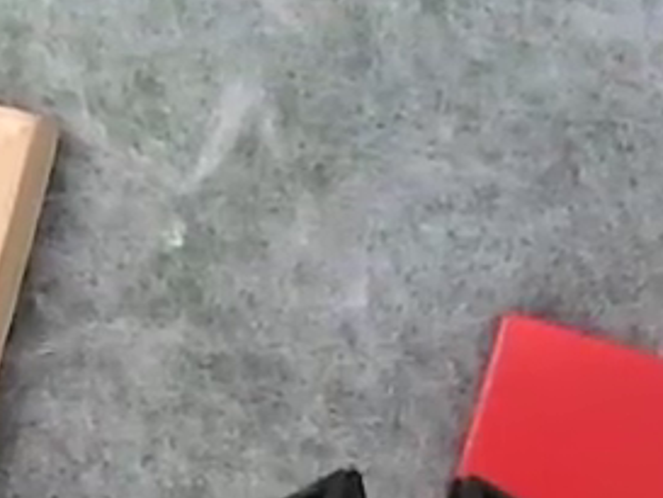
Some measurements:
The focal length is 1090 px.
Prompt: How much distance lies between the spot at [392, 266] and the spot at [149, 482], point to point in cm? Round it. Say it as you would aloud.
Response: five centimetres

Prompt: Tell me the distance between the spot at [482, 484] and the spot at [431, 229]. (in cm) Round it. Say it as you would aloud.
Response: five centimetres

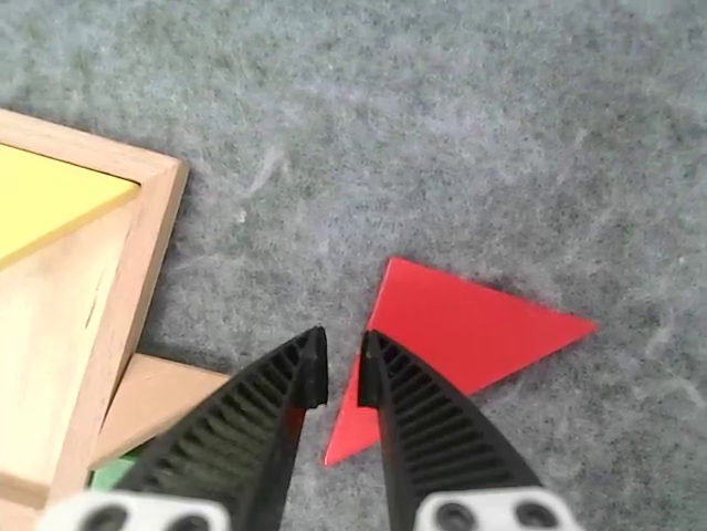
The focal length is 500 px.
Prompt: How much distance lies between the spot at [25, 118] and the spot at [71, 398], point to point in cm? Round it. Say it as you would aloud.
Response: nine centimetres

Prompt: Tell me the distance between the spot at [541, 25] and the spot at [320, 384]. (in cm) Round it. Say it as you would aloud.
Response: fourteen centimetres

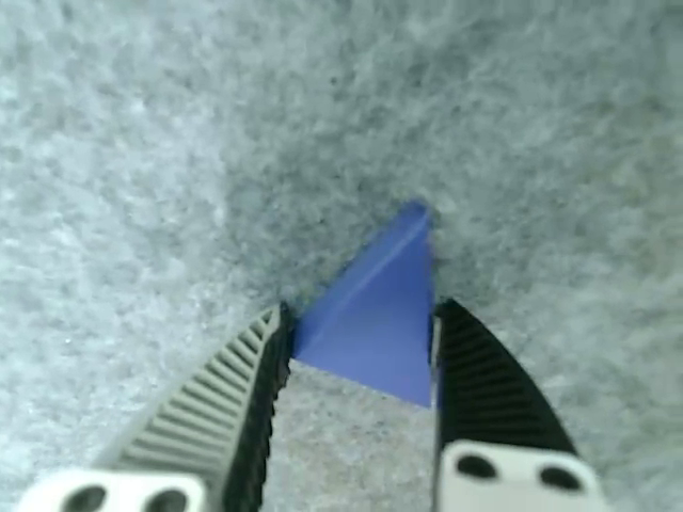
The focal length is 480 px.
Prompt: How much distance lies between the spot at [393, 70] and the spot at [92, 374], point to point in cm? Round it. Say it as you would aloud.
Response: ten centimetres

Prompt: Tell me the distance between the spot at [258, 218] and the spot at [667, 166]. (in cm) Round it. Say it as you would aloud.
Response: nine centimetres

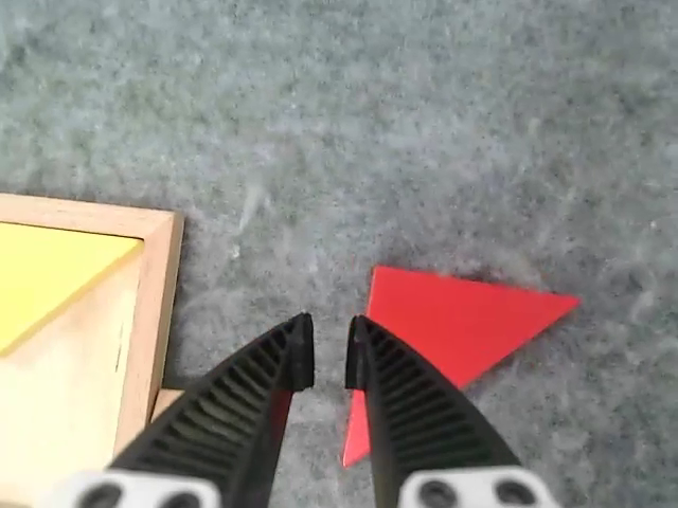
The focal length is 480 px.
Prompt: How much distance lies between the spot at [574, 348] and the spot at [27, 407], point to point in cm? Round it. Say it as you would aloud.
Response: nineteen centimetres

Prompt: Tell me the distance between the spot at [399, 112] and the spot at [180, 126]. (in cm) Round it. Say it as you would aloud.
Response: eight centimetres

